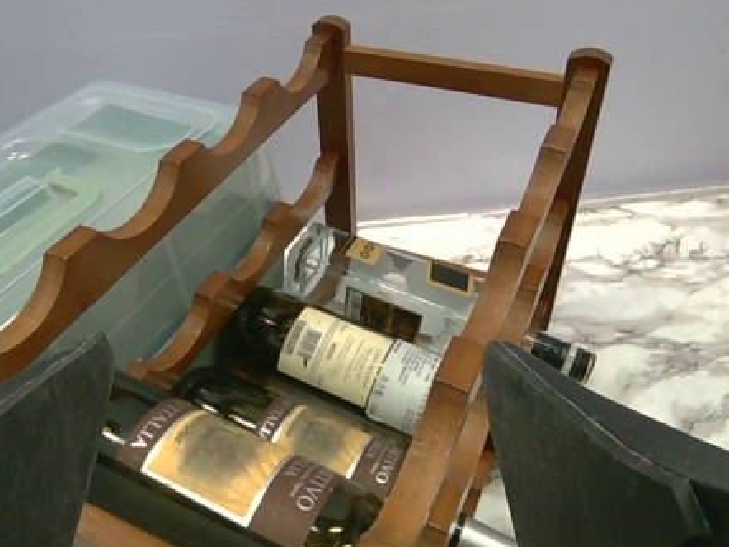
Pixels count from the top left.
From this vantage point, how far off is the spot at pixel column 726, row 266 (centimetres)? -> Approximately 69.8 centimetres.
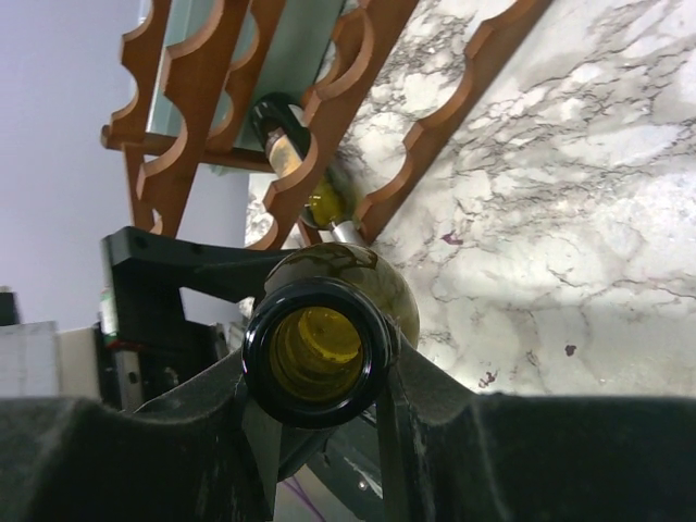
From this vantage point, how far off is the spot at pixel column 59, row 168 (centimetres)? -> Approximately 67.7 centimetres.
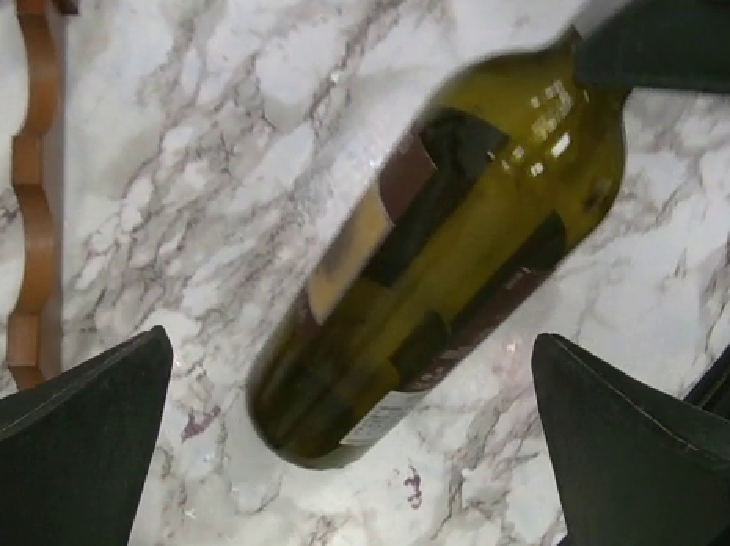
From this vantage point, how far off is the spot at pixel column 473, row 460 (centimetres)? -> Approximately 38.0 centimetres.
